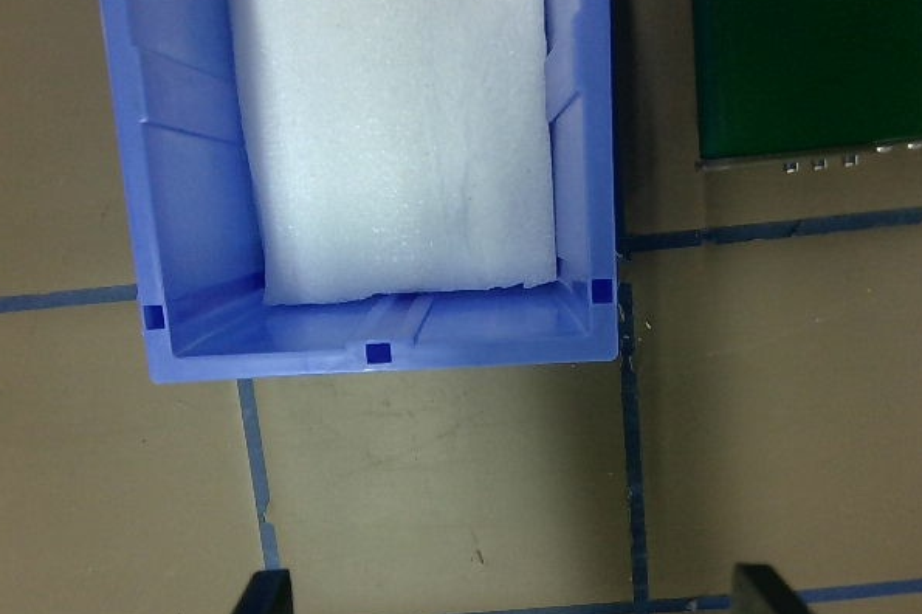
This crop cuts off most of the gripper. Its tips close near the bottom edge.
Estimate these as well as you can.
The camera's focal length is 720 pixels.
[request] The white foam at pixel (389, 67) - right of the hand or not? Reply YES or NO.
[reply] NO.
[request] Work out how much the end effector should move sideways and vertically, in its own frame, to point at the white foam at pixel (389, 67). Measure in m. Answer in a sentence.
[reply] To center the white foam at pixel (389, 67) on the tool axis, the gripper moves 0.047m to the left and 0.170m up.
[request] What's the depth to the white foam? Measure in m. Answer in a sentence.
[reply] The distance between the lens and the white foam is 0.385m.
